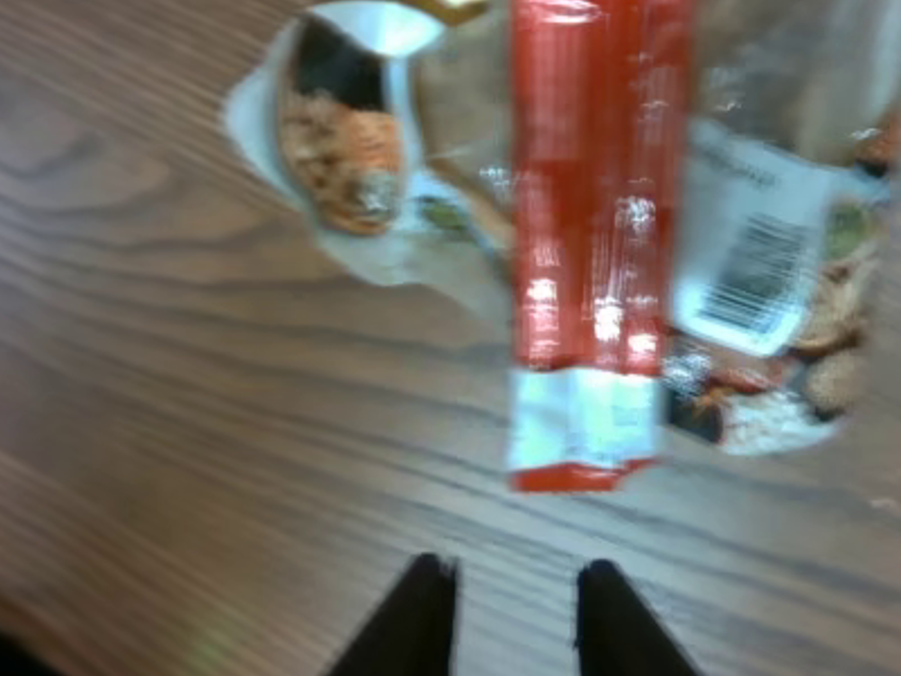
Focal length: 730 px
The packet near (762, 206) lies ahead of the gripper tips, along the gripper axis, by 0.053 m.
Relative to my fingers, the packet near (762, 206) is on my right.
